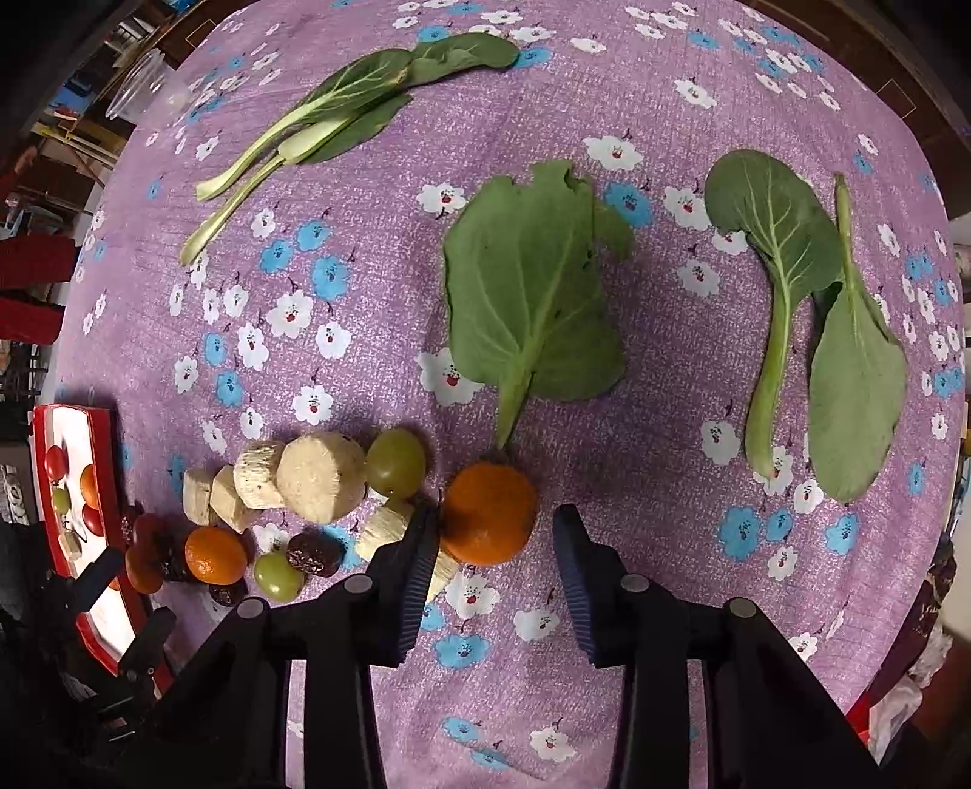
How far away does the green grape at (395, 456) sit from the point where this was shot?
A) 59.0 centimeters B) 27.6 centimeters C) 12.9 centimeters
C
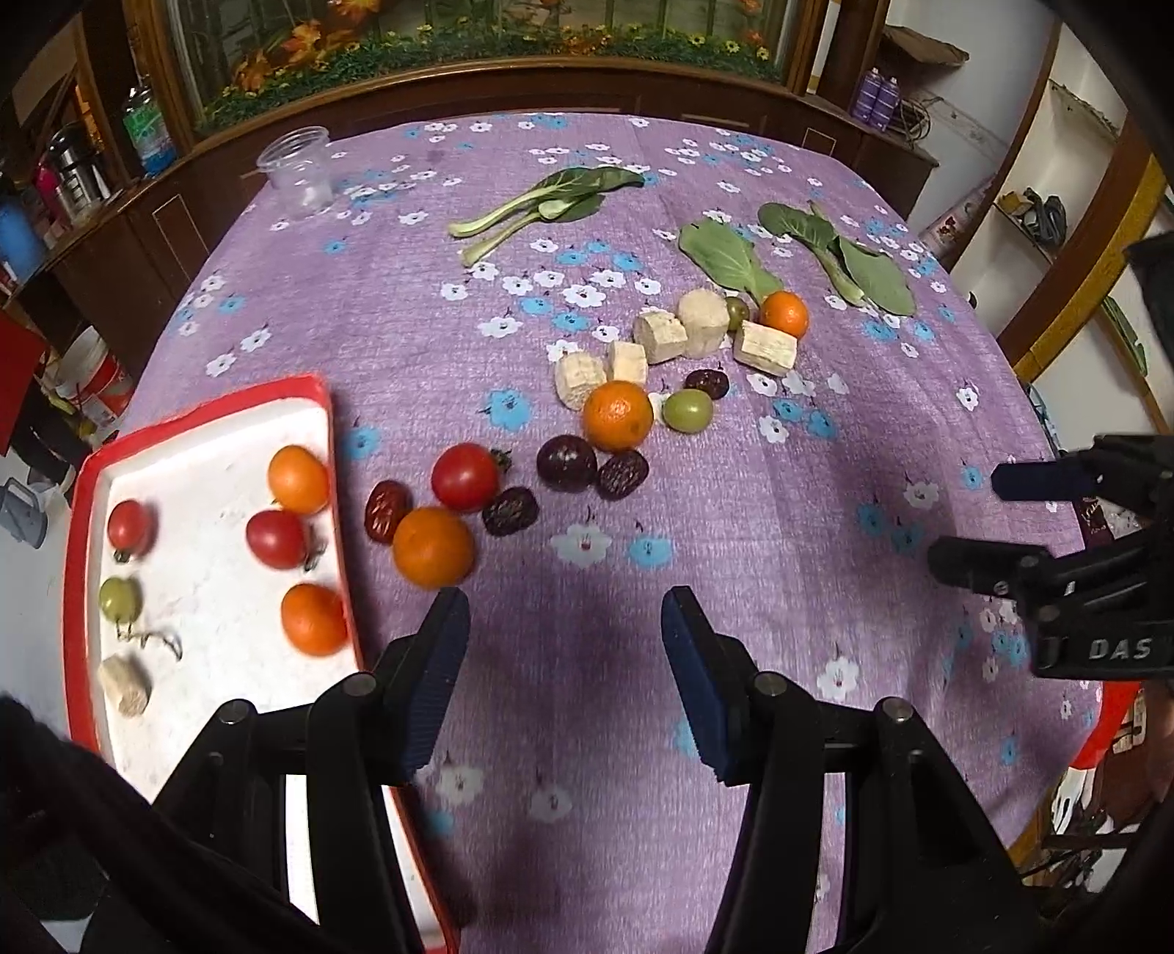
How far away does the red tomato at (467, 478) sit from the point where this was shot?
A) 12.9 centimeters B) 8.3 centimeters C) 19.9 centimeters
C
